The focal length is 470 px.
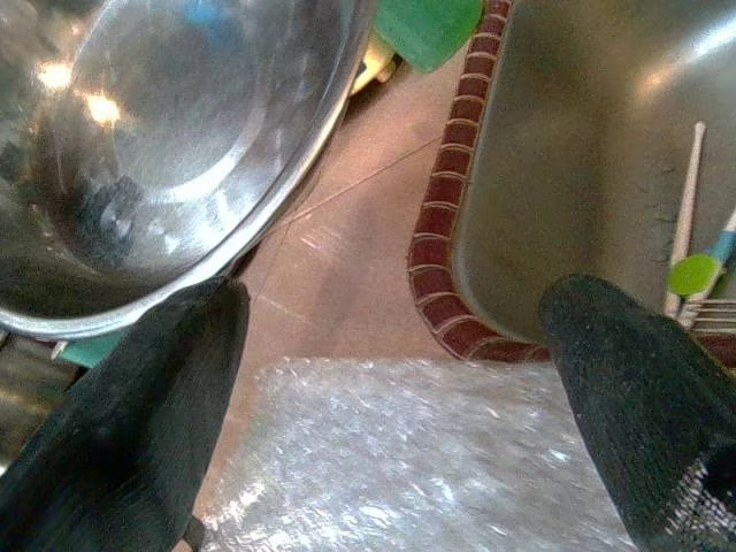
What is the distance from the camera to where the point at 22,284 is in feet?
0.470

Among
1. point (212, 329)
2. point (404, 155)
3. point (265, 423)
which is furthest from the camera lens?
point (404, 155)

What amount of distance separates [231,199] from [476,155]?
0.153 m

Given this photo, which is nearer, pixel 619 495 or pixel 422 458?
pixel 619 495

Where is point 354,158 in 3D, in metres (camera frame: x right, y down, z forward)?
(-0.008, -0.086, 0.350)

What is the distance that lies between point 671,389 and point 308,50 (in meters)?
0.130

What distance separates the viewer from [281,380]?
8.66 inches

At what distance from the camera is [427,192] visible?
24.2 centimetres

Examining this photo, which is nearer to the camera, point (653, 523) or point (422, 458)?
point (653, 523)

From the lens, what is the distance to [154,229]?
157mm

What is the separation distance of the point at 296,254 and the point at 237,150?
0.193 m

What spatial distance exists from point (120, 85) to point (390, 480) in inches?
6.60

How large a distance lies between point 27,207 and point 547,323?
177mm

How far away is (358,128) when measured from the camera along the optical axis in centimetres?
37.6

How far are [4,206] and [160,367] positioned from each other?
5.61 inches

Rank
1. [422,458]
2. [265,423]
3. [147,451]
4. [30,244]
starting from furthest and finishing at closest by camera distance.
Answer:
[265,423]
[30,244]
[422,458]
[147,451]

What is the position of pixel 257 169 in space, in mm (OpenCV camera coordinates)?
(-34, -32, 145)

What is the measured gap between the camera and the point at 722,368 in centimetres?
6.4

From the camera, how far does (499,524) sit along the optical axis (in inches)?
3.79

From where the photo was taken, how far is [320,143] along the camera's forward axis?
0.103 meters

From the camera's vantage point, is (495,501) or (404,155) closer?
(495,501)

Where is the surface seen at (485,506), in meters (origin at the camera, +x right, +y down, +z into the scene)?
(0.027, 0.052, 0.101)

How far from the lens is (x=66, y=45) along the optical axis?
0.175 metres
